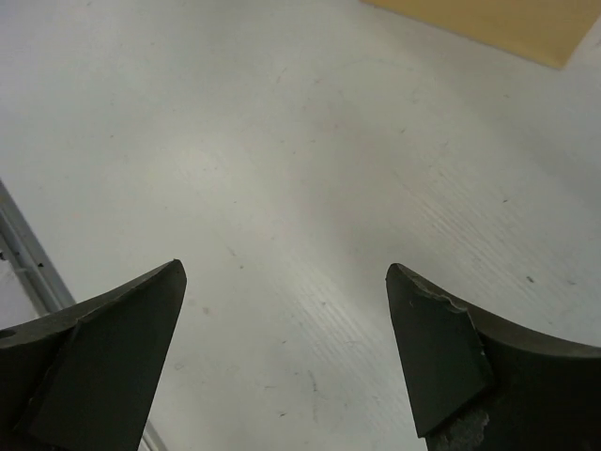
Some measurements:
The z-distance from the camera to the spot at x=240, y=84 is 30.4 centimetres.
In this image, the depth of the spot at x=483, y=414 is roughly 7.3 centimetres.
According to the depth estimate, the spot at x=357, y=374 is 25.9 centimetres from the camera.
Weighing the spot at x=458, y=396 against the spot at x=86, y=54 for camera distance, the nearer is the spot at x=458, y=396.
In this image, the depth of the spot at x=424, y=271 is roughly 24.9 centimetres.
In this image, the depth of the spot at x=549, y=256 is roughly 22.5 centimetres.
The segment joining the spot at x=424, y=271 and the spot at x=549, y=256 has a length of 7.5 centimetres.
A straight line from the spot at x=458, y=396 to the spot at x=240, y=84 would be 28.5 centimetres long.
